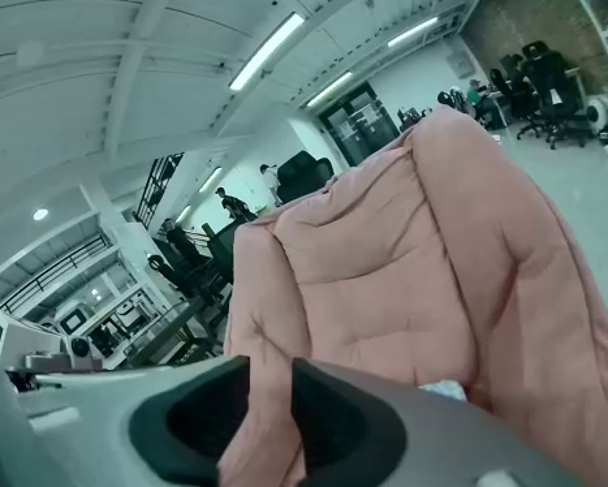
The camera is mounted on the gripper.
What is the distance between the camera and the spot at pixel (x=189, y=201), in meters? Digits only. 4.510
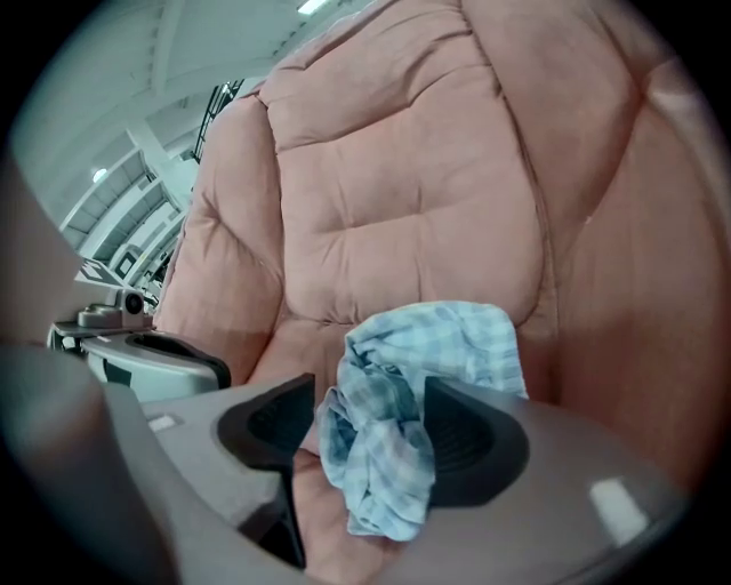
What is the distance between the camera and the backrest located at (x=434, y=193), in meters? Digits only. 0.157
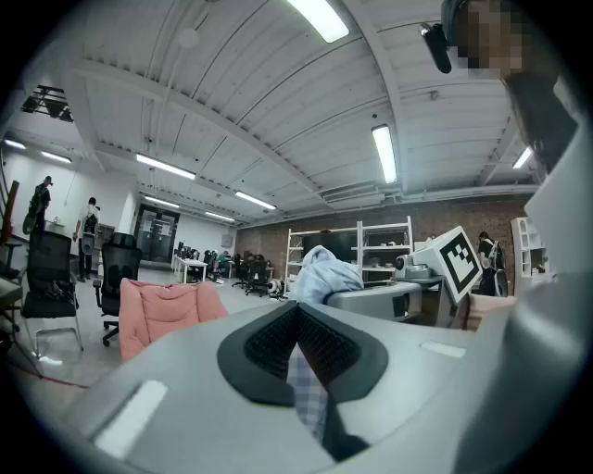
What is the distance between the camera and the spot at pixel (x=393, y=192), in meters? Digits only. 2.756
